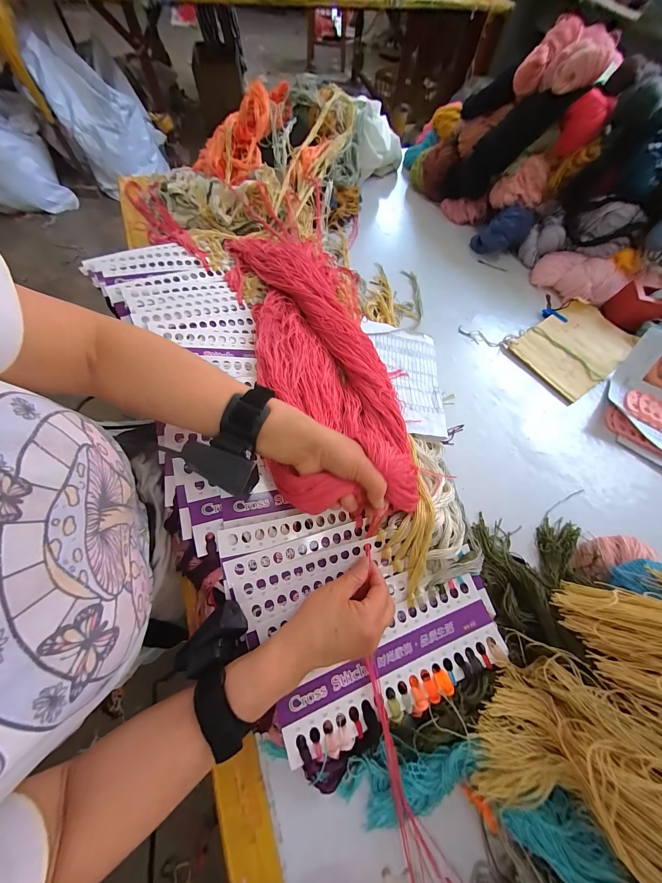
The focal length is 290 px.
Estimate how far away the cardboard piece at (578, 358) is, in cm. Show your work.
Edges: (540, 321), (607, 378)
Actual span ≈ 16.3 cm
Apparent span = √((607 - 540)² + (378 - 321)²) = 88 px
Depth = focal length · actual span / apparent span = 290 · 16.3 / 88 = 53.7 cm
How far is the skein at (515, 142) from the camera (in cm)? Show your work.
Edges: (442, 197), (590, 87)
Actual span ≈ 38.9 cm
Apparent span = √((590 - 442)² + (197 - 87)²) = 184 px
Depth = focal length · actual span / apparent span = 290 · 38.9 / 184 = 61.3 cm
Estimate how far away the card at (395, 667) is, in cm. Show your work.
Edges: (285, 749), (491, 603)
Actual span ≈ 26.3 cm
Apparent span = √((491 - 285)² + (749 - 603)²) = 252 px
Depth = focal length · actual span / apparent span = 290 · 26.3 / 252 = 30.3 cm
